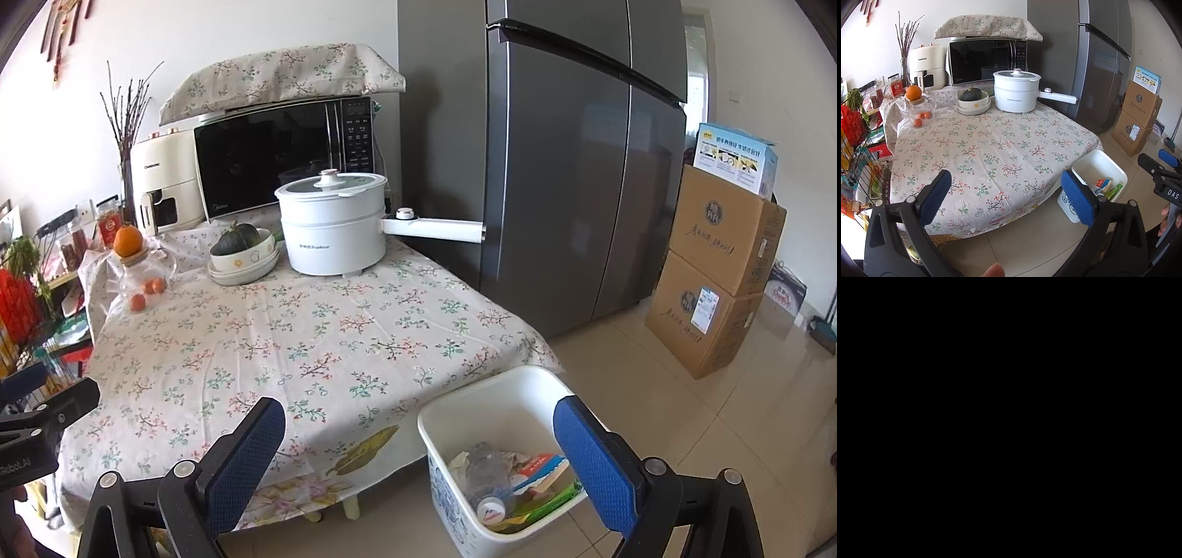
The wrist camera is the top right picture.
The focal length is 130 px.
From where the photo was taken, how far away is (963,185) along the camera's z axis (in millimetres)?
309

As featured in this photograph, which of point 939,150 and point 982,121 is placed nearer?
point 939,150

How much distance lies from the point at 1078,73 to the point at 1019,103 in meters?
0.380

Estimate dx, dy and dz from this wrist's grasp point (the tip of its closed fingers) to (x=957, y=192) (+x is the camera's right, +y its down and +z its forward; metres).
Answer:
(-0.121, 0.111, 0.158)

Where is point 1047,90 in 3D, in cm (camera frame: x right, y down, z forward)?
(20.4, -21.8, 60.6)

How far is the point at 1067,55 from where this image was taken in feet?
1.948

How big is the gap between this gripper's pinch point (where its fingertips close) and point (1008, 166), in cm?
24.5

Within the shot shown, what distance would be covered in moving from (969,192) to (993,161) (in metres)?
0.120

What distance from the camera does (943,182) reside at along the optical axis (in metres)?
0.090

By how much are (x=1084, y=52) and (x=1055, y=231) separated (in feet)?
2.859

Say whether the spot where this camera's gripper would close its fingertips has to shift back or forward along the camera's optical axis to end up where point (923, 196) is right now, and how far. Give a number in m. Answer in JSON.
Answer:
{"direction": "back", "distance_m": 0.065}

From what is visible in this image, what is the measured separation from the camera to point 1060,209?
0.527 meters

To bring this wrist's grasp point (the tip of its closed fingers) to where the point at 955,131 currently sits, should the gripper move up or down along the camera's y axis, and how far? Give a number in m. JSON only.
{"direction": "up", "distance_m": 0.048}

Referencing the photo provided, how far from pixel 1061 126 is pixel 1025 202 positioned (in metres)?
0.379

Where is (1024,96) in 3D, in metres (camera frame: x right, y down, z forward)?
(0.082, -0.168, 0.569)

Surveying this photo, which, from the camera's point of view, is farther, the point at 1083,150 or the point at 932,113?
the point at 932,113

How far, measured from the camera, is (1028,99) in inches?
23.04

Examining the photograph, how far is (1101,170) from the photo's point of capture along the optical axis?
478 millimetres

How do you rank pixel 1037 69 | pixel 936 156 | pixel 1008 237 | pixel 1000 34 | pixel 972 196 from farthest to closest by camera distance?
pixel 1037 69
pixel 1000 34
pixel 1008 237
pixel 936 156
pixel 972 196

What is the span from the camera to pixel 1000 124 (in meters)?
0.550

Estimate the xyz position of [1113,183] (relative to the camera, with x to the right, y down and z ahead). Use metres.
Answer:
(0.474, 0.216, 0.405)

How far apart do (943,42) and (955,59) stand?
22.3cm

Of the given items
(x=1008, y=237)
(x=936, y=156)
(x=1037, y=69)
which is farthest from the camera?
(x=1037, y=69)

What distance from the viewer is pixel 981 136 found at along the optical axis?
484mm

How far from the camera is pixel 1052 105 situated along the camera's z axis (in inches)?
33.58

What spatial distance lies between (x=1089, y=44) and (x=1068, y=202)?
0.761 m
